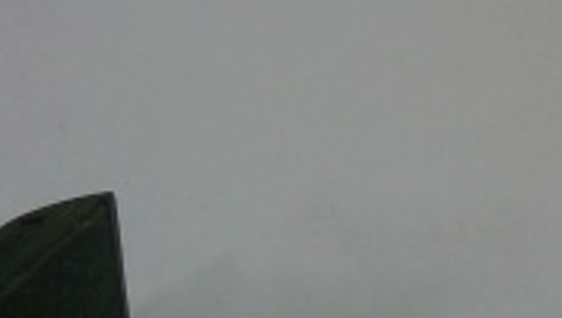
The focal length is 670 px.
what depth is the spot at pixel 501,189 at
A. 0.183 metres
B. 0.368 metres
A
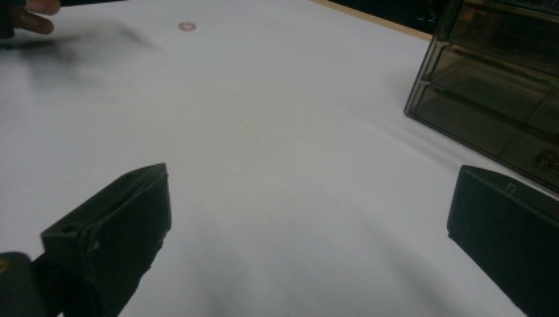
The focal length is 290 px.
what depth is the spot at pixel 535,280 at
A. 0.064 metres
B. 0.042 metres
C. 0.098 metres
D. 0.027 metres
A
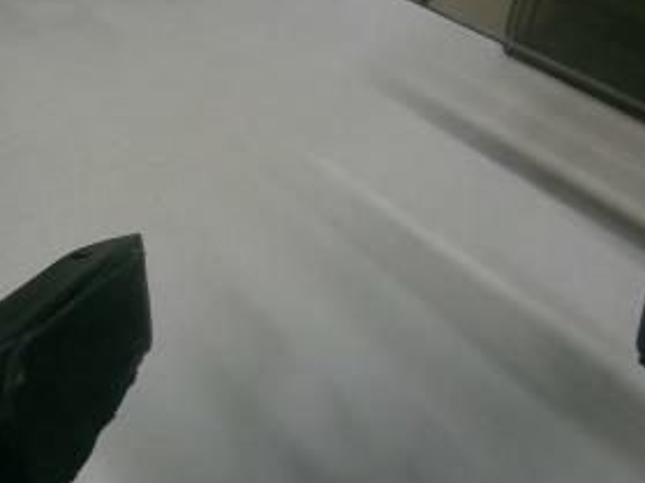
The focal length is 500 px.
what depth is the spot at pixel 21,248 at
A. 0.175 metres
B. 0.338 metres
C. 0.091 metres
A
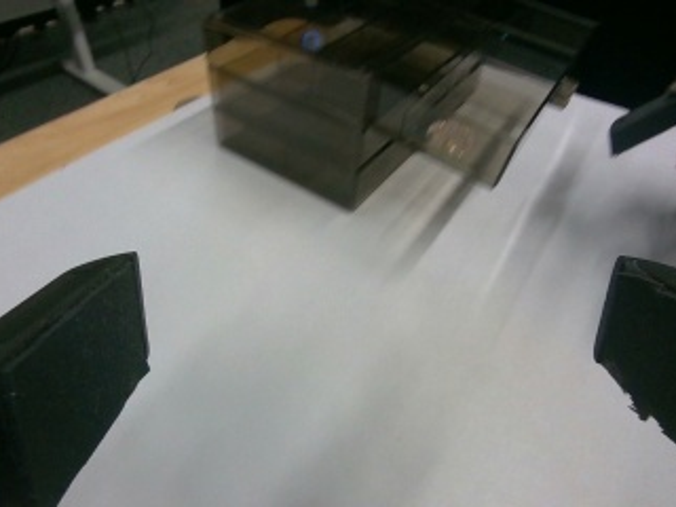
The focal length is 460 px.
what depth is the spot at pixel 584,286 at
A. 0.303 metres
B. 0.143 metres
A
